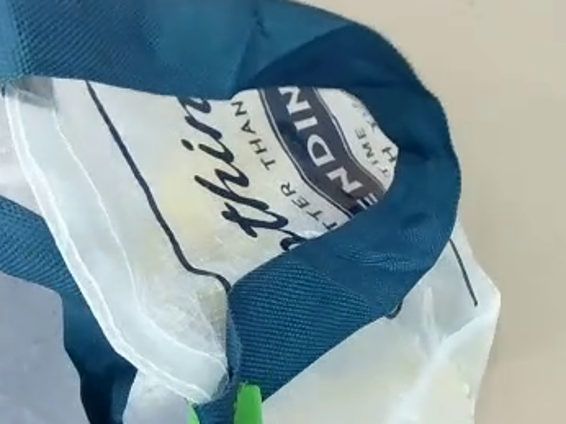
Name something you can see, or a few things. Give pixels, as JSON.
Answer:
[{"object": "navy strap handle", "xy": [337, 279]}]

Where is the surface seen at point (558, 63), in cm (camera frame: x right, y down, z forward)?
(19.3, -10.8, 38.0)

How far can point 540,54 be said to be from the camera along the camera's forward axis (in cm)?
38.1

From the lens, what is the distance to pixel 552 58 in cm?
38.1

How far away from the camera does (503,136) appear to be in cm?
38.5

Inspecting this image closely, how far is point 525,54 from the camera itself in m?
0.382

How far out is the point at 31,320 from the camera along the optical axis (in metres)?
1.400

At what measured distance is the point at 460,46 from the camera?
38.7cm

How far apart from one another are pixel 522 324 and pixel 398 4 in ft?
0.769

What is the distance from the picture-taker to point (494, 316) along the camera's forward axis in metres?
0.378

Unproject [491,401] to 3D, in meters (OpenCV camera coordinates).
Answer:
(0.149, 0.129, 0.386)

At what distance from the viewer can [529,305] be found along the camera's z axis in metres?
0.384
